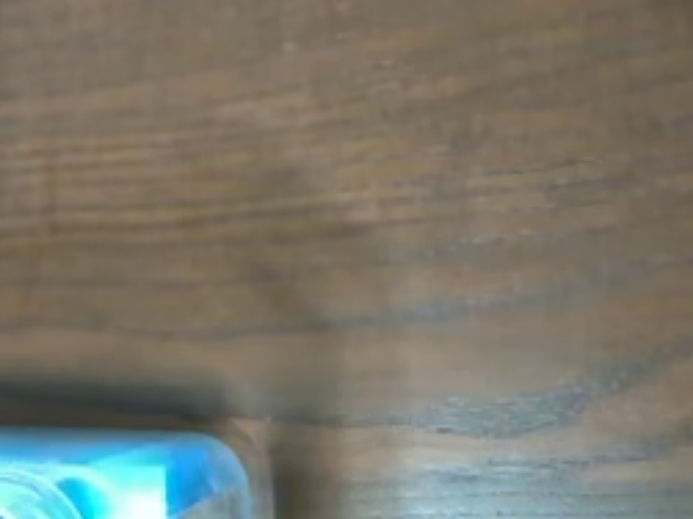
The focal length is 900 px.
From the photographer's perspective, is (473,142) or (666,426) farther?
(473,142)

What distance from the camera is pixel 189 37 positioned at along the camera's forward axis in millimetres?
298

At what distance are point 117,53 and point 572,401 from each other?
183mm

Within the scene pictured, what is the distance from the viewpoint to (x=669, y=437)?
0.240 metres

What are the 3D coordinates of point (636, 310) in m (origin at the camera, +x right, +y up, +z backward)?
(0.082, -0.014, -0.244)

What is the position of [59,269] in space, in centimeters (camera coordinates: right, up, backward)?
(-9.2, -0.4, -31.6)

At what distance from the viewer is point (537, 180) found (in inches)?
10.05

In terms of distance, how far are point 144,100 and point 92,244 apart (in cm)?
5.0

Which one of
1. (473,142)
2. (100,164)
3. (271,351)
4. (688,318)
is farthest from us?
(100,164)

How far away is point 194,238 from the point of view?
0.298m

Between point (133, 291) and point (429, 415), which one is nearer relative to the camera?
point (429, 415)

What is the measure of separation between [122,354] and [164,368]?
0.016 m

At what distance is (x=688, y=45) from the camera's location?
0.239 metres

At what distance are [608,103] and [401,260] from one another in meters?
0.076

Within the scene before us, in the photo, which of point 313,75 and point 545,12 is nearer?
point 545,12

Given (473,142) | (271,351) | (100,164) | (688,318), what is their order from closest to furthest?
(688,318) → (473,142) → (271,351) → (100,164)

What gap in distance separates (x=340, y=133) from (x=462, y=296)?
6.2cm

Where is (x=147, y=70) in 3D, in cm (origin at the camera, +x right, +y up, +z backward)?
(-6.2, 6.0, -30.4)

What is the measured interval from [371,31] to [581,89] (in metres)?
0.067

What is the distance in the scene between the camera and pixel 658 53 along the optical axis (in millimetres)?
242

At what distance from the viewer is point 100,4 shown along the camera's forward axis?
0.310 metres

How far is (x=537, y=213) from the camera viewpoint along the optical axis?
0.838ft

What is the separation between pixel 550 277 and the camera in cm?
25.4
